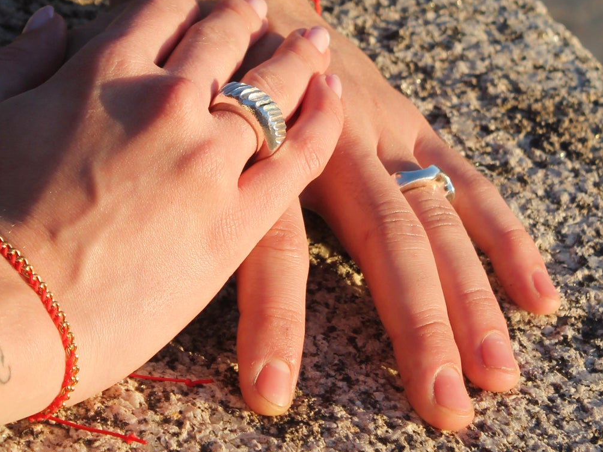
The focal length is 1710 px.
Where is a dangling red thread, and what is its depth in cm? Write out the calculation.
Location: (95, 430)
Opposite edges: (47, 418), (146, 444)
Size in pixels = √((146 − 47)² + (444 − 418)²) = 102 px
True size ≈ 3.1 cm
Depth = focal length × true size ÷ size in pixels = 1710 × 3.1 ÷ 102 = 52.0 cm
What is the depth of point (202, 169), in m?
0.53
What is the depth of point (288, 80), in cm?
57.9
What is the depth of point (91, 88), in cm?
54.9
